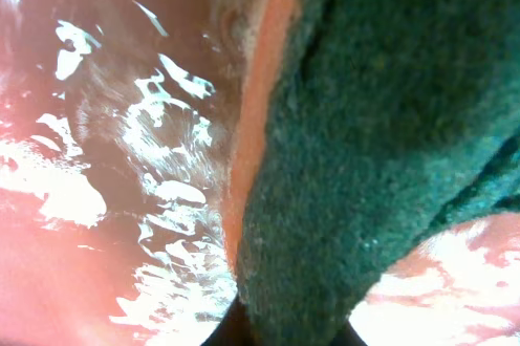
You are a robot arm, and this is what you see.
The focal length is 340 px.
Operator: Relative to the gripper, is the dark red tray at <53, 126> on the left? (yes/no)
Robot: yes
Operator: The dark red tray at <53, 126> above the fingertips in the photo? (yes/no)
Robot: yes
